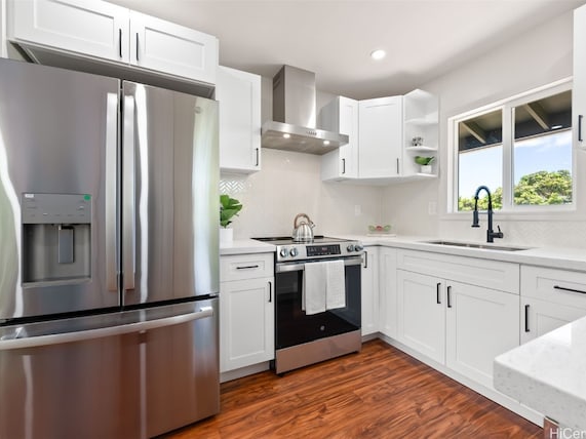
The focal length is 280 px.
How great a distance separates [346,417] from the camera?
5.12 ft

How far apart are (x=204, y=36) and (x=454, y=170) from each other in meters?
2.33

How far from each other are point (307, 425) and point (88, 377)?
109 cm

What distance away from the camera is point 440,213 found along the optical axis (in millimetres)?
2632

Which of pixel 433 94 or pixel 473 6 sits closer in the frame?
pixel 473 6

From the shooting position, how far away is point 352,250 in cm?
227

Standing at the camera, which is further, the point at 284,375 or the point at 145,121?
the point at 284,375

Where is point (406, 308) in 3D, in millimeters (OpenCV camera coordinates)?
(913, 707, 2205)

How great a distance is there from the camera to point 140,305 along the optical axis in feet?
4.72

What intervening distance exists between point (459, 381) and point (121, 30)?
9.70 ft

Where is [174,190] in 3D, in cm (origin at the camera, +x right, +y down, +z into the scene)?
(-61, -15, 150)

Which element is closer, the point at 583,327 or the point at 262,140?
the point at 583,327

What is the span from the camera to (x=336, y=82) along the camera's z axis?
110 inches

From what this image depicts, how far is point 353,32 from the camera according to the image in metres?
2.03

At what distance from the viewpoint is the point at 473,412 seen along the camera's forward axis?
61.3 inches

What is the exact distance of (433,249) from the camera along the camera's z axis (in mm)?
1965

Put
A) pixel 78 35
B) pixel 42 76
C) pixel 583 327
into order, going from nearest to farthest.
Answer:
pixel 583 327, pixel 42 76, pixel 78 35

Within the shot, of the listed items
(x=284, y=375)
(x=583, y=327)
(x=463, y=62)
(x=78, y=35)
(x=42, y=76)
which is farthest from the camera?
(x=463, y=62)

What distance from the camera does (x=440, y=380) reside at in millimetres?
1881

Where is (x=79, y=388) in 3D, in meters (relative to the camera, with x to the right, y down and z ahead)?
(-0.95, 0.75, 1.30)

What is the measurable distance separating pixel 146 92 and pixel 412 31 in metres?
1.83

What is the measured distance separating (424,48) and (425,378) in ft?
8.13

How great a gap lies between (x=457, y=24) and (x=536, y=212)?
144cm
